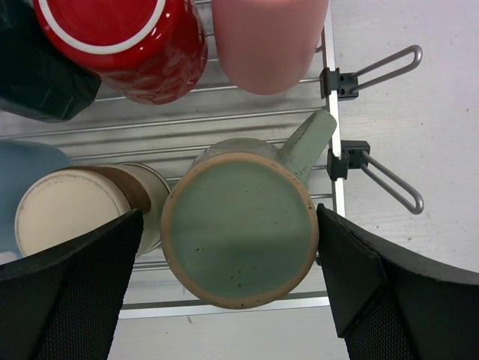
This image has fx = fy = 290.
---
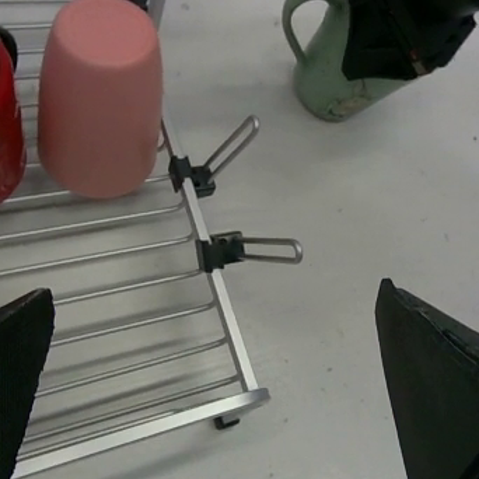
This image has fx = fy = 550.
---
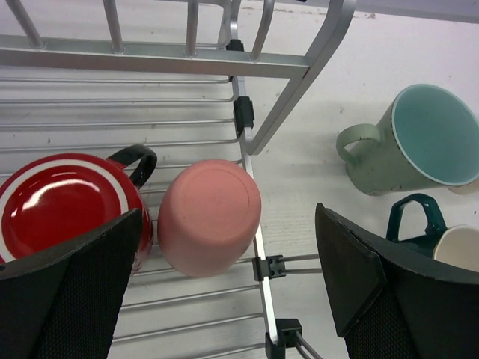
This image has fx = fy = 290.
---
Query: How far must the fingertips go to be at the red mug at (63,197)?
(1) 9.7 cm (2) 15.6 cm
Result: 1
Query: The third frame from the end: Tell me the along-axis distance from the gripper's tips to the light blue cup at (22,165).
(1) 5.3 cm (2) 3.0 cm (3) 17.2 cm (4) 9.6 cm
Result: 1
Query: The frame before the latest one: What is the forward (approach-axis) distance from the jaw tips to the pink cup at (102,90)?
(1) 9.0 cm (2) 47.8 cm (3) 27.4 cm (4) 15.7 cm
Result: 4
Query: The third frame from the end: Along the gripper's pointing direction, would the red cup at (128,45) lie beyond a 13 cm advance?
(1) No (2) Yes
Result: 1
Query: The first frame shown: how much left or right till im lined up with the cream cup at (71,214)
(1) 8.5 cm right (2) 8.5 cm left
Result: 2
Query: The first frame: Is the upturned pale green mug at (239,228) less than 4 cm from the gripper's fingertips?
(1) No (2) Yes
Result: 2
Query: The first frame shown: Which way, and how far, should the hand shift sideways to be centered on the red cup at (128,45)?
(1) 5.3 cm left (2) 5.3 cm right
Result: 1
